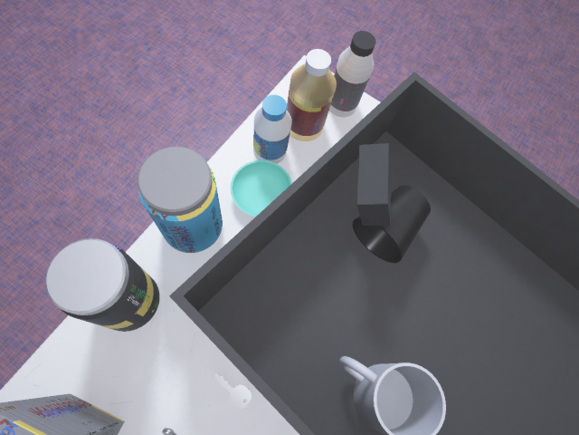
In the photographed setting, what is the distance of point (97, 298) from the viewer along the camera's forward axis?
1.165 feet

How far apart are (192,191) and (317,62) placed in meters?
0.221

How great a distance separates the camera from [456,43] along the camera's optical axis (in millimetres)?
1558

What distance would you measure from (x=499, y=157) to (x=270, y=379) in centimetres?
38.8

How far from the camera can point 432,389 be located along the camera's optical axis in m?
0.427

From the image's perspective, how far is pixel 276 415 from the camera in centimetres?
46.8

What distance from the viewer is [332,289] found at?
524mm

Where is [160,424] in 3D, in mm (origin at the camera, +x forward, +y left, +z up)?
(454, 145, -233)

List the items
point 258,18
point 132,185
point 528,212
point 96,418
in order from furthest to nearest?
point 258,18, point 132,185, point 528,212, point 96,418

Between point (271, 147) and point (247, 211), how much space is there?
0.300 ft

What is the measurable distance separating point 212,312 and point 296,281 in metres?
0.113

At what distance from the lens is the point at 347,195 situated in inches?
22.59

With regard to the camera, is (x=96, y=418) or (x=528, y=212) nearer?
(x=96, y=418)

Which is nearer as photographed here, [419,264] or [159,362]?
[159,362]

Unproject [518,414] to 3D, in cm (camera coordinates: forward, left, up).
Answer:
(49.1, -28.0, -24.0)

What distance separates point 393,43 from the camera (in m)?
1.527

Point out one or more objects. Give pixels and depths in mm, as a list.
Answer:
- jar (181, 198): 398 mm
- mug (397, 398): 481 mm
- bottle (353, 74): 537 mm

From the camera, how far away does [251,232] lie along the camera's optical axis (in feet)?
1.371
